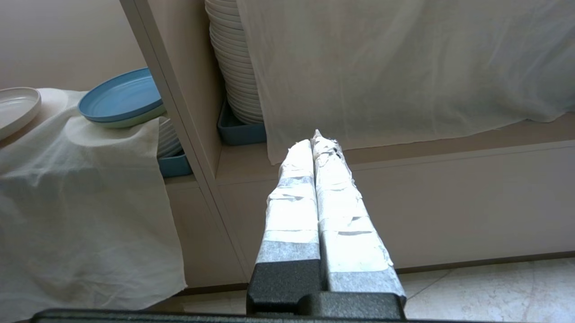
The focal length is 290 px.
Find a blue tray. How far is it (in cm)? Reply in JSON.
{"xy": [240, 133], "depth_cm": 52.0}
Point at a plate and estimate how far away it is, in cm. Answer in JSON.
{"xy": [124, 97], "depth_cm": 56.3}
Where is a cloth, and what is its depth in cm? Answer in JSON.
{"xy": [90, 250], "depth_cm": 50.5}
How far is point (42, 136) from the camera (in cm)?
51.1
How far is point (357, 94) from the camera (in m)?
0.482
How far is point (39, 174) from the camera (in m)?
0.476
